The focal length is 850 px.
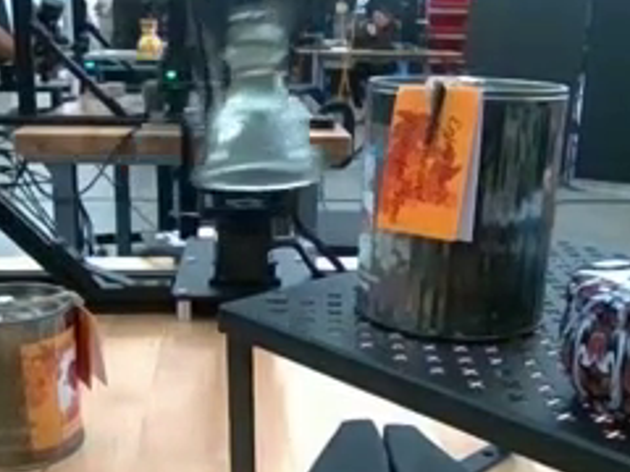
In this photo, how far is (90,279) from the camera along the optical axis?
0.763 meters

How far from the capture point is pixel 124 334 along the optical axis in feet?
2.303

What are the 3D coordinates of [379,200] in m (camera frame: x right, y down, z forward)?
(0.025, -0.013, 0.338)

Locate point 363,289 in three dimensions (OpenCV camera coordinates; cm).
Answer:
(2.0, 2.3, 35.3)

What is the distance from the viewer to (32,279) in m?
0.783

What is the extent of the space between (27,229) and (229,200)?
184 mm

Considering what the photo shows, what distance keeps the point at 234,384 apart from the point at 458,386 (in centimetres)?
11.4

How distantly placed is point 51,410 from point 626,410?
0.345m

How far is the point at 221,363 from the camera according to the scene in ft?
2.107

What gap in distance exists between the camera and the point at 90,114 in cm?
132.0

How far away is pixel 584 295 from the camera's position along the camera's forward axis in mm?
281

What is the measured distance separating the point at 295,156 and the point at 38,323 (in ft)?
0.906

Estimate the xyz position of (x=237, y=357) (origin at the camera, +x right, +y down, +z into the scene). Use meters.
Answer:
(-0.034, 0.053, 0.365)

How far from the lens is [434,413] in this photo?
291 millimetres

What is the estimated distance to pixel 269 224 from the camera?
74.4 centimetres

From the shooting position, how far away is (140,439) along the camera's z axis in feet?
1.710
